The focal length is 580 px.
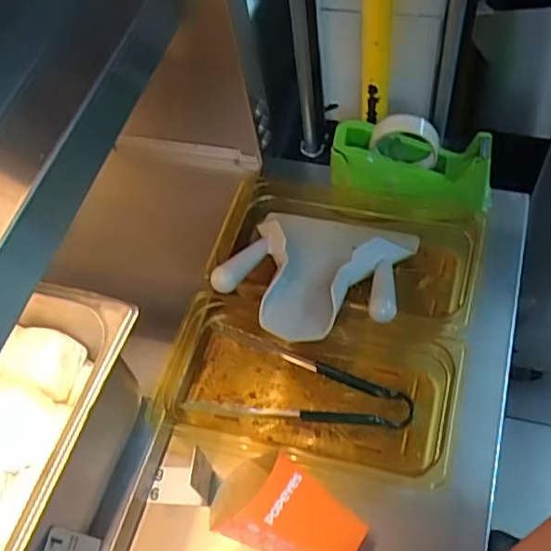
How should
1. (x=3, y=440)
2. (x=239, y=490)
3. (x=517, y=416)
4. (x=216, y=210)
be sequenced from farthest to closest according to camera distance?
(x=517, y=416), (x=216, y=210), (x=239, y=490), (x=3, y=440)

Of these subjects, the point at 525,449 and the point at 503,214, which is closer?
the point at 503,214

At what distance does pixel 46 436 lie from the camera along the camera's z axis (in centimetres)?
54.0

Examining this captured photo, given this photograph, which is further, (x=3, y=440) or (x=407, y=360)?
(x=407, y=360)

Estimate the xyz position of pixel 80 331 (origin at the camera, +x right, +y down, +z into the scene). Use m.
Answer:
(-0.194, 0.058, 0.593)

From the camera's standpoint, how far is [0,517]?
1.675 ft

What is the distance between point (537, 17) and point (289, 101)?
0.311 m

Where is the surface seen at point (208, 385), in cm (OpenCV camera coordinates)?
(-7.7, 12.9, 66.7)

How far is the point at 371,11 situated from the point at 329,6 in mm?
128

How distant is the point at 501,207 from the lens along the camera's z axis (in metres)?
0.778

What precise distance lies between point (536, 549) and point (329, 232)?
1.491 feet

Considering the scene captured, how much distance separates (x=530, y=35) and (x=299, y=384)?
1.635 feet

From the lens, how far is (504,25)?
2.226 ft

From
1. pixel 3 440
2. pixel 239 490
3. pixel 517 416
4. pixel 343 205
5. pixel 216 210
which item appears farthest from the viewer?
pixel 517 416

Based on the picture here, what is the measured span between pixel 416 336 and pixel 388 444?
0.404ft

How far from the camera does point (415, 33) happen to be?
756 millimetres

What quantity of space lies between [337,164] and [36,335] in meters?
0.386

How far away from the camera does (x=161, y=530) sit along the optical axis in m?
0.616

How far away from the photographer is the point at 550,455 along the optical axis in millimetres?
1411

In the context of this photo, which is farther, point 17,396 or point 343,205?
point 343,205

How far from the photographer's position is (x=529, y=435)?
139.8cm

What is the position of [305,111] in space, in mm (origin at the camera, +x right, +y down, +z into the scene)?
(43, -220, 810)

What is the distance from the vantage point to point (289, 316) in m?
0.611
